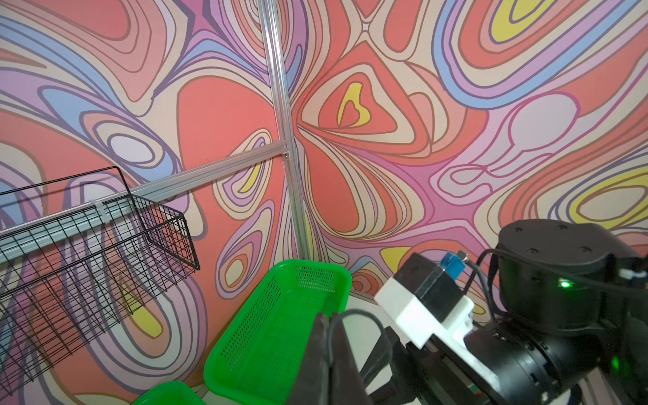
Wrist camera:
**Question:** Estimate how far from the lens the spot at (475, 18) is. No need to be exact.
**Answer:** 40 cm

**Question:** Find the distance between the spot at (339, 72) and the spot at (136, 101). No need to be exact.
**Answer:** 42 cm

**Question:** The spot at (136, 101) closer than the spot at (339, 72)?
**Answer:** yes

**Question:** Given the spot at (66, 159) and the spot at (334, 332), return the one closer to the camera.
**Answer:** the spot at (334, 332)

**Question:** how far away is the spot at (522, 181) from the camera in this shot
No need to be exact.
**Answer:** 45 cm

